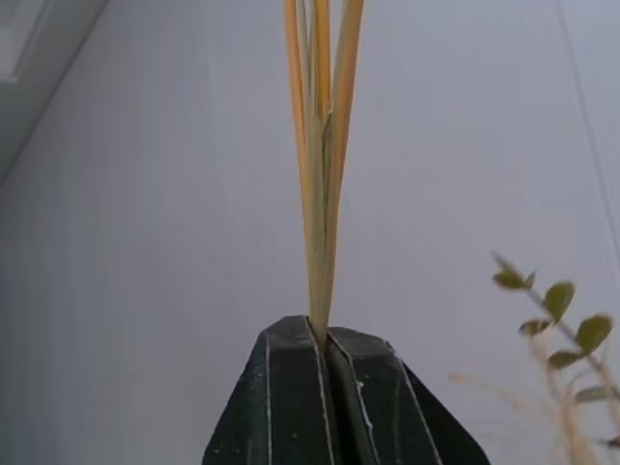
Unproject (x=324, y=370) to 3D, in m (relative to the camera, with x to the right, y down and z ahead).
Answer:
(0.002, 0.017, 0.074)

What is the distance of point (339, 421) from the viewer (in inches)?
2.79

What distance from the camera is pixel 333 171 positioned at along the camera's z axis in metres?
0.09

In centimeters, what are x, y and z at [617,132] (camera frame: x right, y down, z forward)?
(30.8, -9.9, 63.6)

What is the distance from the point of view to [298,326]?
0.291 feet

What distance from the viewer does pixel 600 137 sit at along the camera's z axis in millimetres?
649

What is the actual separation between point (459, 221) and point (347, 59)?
675mm

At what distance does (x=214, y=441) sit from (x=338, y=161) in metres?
0.04

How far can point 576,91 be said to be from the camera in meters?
0.67

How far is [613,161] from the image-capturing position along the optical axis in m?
0.64

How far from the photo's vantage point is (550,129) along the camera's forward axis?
27.22 inches

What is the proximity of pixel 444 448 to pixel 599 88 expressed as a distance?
0.68 m

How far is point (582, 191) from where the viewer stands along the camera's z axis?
658mm

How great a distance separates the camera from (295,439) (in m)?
0.06

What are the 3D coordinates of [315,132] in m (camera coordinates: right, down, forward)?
(0.001, -0.015, 0.091)
